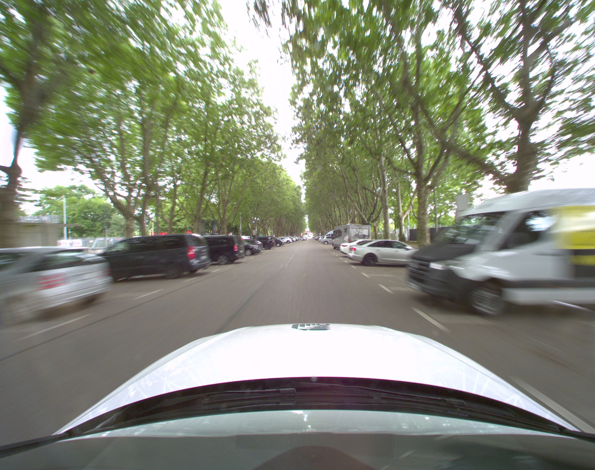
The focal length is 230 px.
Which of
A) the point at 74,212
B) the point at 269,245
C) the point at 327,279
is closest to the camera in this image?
the point at 327,279

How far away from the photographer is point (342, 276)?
887 cm

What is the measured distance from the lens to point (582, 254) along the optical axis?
14.0 ft

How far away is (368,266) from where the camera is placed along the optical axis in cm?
1208

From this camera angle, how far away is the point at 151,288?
818cm

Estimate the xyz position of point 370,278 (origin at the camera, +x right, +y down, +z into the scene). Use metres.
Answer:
(2.69, 1.56, 8.44)

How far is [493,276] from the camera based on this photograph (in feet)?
14.5

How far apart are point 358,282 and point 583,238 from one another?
5.04 m

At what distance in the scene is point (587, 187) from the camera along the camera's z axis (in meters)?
4.51

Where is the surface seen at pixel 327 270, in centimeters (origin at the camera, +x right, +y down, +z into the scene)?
(135, 158, 1049)

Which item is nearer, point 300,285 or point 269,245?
point 300,285

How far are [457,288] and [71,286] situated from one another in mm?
8285

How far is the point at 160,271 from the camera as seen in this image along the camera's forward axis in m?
10.1

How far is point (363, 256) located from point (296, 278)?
5.34 metres

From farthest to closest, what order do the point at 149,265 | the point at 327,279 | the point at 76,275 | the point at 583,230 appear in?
1. the point at 149,265
2. the point at 327,279
3. the point at 76,275
4. the point at 583,230

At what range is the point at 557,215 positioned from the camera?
4.41 meters

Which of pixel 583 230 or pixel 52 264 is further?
pixel 52 264

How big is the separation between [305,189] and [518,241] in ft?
159

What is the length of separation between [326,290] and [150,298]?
4.81 meters

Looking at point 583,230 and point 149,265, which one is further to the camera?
point 149,265

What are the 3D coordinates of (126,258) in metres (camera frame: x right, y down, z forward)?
(-7.06, 0.97, 10.02)

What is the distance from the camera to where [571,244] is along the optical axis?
434cm

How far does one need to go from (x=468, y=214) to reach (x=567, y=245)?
5.93ft
